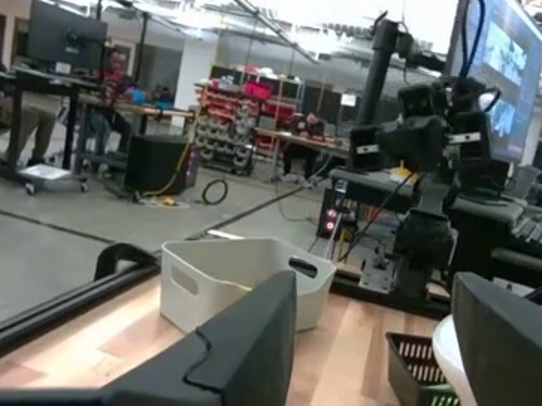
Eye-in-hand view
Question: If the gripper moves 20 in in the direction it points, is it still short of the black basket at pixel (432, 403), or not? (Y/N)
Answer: N

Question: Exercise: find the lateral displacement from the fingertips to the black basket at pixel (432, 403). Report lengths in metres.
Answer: For the black basket at pixel (432, 403): 0.070 m right.

